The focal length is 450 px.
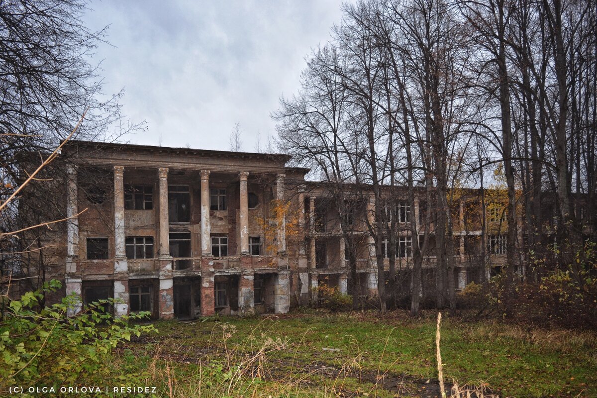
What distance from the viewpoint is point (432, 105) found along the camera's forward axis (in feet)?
62.0

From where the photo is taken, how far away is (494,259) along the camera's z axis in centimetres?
3728

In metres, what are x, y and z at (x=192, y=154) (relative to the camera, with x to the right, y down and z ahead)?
(-6.23, -2.58, 26.67)

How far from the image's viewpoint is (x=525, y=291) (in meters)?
13.9

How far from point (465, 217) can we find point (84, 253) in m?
26.5

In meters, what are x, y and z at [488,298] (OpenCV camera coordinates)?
(6.57, 3.45, 15.71)

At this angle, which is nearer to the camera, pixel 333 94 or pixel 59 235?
pixel 59 235

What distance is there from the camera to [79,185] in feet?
32.0

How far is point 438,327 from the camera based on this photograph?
7.52 ft

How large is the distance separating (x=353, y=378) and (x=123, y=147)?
18.3 meters

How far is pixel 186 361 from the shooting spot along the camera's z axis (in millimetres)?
10867

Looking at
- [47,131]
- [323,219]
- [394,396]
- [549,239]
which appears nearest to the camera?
[394,396]

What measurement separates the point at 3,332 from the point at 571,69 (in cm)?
1573

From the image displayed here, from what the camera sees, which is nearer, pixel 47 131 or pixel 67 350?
pixel 67 350

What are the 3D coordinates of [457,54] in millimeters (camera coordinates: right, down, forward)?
(5829, -5283, 16625)

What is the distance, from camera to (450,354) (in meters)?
11.5

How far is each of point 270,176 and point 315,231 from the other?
15.0 feet

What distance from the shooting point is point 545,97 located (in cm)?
1334

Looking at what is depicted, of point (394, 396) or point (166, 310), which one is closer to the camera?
point (394, 396)

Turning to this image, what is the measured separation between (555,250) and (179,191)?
880 inches

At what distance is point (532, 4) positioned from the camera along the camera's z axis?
14.8 metres

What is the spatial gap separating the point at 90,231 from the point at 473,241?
29.2 metres

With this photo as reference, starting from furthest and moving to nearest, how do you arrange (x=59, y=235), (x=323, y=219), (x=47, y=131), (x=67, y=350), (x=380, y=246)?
1. (x=323, y=219)
2. (x=380, y=246)
3. (x=59, y=235)
4. (x=47, y=131)
5. (x=67, y=350)
